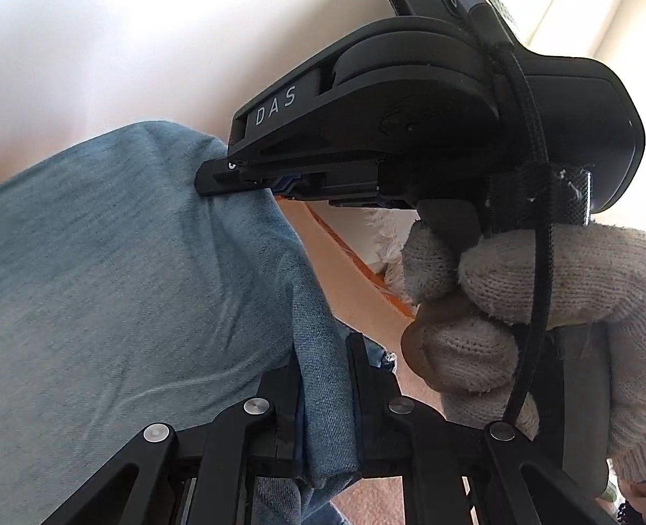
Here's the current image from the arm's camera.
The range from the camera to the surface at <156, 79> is 26.6 centimetres.
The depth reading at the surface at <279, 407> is 8.1 centimetres.
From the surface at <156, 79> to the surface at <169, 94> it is 2.5 centimetres.
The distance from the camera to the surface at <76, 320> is 12.7 centimetres.
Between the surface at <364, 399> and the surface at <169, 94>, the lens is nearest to the surface at <364, 399>.
